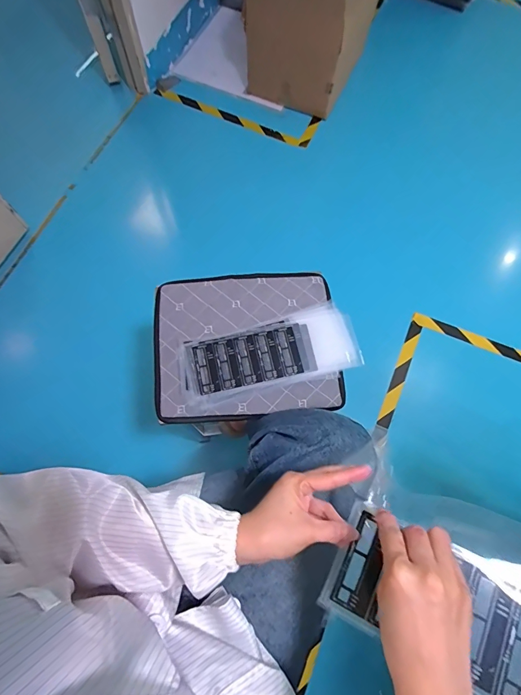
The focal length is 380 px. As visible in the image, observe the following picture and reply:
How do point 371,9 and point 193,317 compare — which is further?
point 371,9

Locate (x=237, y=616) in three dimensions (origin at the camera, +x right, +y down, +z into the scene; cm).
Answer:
(-2.4, 28.4, 40.6)

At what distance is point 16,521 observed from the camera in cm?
33.2

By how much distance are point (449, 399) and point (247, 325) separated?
2.415ft

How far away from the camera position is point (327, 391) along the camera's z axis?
67.0cm

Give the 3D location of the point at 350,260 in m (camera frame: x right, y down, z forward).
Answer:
(0.523, -0.507, 2.232)

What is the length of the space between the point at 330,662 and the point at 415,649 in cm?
84.4

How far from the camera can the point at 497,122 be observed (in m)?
1.946

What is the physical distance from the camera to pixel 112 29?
1.339m

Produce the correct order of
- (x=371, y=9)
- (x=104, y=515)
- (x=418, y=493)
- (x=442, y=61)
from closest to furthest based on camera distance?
(x=104, y=515), (x=418, y=493), (x=371, y=9), (x=442, y=61)

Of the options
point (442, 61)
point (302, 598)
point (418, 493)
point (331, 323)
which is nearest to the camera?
point (302, 598)

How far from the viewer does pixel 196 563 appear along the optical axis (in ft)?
1.120

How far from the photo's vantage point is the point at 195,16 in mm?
1612

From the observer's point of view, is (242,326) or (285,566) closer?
(285,566)

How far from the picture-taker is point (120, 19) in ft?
4.189

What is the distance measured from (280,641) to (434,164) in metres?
2.294

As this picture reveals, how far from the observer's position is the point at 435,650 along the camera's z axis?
10.44 inches

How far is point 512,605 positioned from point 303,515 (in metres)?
0.196

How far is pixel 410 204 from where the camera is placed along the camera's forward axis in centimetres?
207.1

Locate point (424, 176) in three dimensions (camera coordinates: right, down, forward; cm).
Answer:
(90.2, -93.9, 210.5)

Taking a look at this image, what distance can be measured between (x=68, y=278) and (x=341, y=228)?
4.623 feet

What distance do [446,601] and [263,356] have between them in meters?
0.444

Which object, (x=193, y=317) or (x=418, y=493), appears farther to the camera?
(x=418, y=493)
